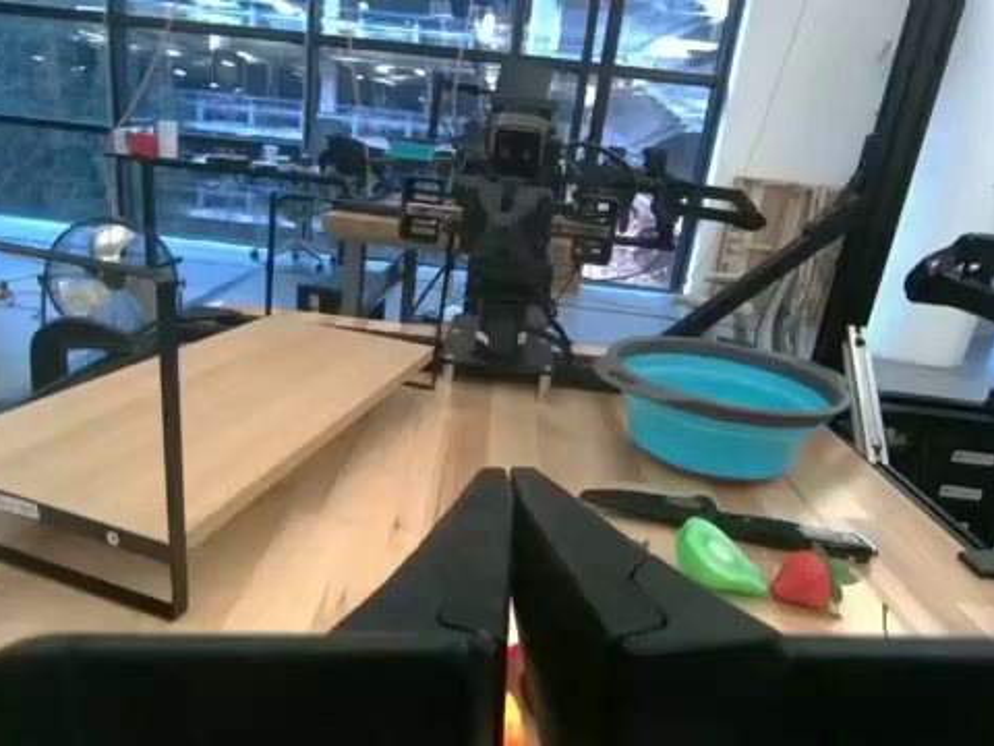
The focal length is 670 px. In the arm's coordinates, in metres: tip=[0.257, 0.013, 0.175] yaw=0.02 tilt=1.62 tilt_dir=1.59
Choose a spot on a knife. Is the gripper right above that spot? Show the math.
Knife: pixel (665, 508)
Spot straight below the gripper: below the picture
Offset right in the picture ≈ 0.161 m
Offset up in the picture ≈ 0.348 m
Picture right, in the arm's axes = (cos(yaw), sin(yaw)) = (cos(0.02), sin(0.02)) = (1.000, 0.020)
Picture up, in the arm's axes = (-sin(yaw), cos(yaw)) = (-0.020, 1.000)
Move = offset right × picture right + offset up × picture up = 0.161 × (1.000, 0.020) + 0.348 × (-0.020, 1.000) = (0.154, 0.351) m
New position = tip + move = (0.257, 0.013) + (0.154, 0.351) = (0.411, 0.364) m
Length of the move = √(0.154² + 0.351²) = 0.383 m
Lined up (within 0.02 m)? 0.383 ≥ 0.02, so no
